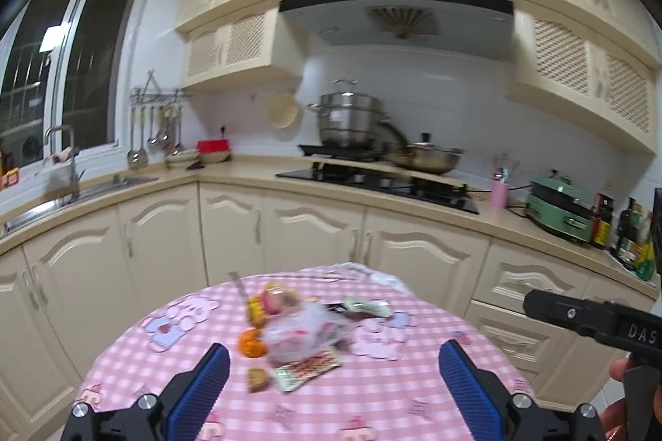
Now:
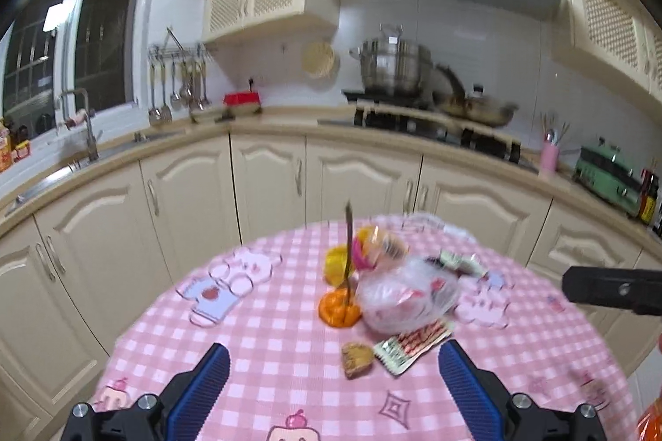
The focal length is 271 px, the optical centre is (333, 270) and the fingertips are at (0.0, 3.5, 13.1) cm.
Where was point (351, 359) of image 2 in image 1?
[251, 378]
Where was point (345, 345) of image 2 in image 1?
[249, 369]
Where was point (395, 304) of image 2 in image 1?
[285, 340]
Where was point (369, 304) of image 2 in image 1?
[268, 340]
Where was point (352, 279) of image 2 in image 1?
[261, 321]
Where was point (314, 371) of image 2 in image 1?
[227, 386]
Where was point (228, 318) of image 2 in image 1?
[174, 347]
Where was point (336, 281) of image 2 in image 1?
[254, 322]
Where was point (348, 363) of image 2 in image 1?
[249, 381]
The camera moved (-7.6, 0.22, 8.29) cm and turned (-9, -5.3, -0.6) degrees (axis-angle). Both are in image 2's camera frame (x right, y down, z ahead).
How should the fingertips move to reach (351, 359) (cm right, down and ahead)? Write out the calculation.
Same point in image 1: (251, 378)
Lens distortion: too large to triangulate
Depth by eye ≈ 20.1 cm
Right of the camera ≈ 1.4 cm
Down from the camera ≈ 6.9 cm
From the fingertips = (right, down, depth) − fingertips = (1.4, 6.9, 20.1) − (0.0, 3.5, 13.1) = (1.4, 3.4, 7.0) cm
Between the fingers? no
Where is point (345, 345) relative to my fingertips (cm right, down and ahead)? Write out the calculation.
Same point in image 1: (249, 369)
Lens distortion: too large to triangulate
Depth by eye ≈ 20.9 cm
Right of the camera ≈ 1.0 cm
Down from the camera ≈ 6.0 cm
From the fingertips = (right, down, depth) − fingertips = (1.0, 6.0, 20.9) − (0.0, 3.5, 13.1) = (1.0, 2.5, 7.8) cm
Between the fingers? no
